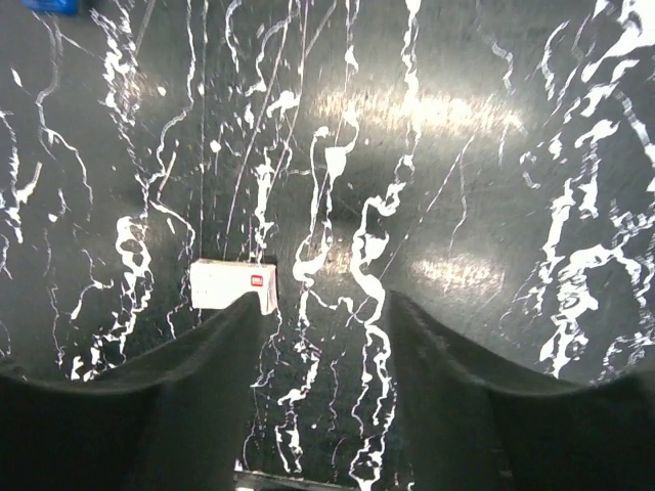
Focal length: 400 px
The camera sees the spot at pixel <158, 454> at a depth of 6 cm.
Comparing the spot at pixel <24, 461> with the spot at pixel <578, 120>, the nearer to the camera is the spot at pixel <24, 461>.
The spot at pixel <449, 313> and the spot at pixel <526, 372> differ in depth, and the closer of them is the spot at pixel <526, 372>.
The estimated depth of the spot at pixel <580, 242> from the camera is 25 cm.
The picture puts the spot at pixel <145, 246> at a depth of 29 cm.
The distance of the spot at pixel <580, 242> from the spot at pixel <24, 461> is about 29 cm.
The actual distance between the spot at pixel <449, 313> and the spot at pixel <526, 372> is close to 20 cm.
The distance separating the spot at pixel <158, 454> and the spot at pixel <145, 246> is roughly 25 cm.
